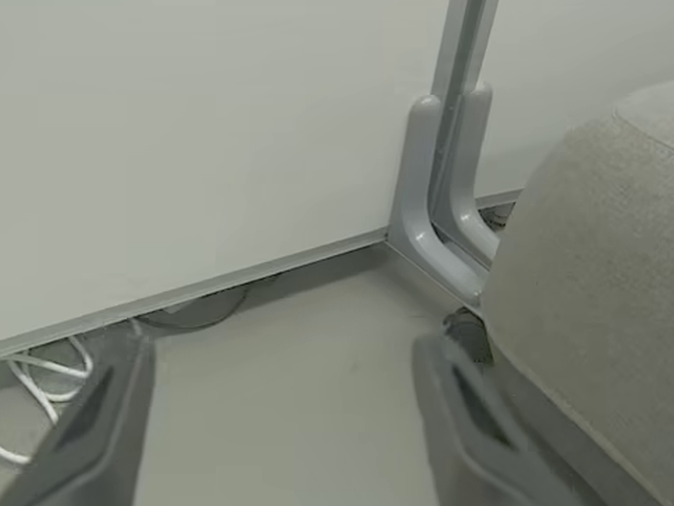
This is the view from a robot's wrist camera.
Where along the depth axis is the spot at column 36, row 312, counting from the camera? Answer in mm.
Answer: 610mm.
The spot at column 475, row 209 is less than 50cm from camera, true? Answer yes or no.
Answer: No.
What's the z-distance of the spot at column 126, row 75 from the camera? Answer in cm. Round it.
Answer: 55cm.
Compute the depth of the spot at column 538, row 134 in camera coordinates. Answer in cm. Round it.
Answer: 90cm.
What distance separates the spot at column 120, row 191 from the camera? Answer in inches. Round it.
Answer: 23in.
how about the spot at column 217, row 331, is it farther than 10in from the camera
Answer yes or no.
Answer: Yes.
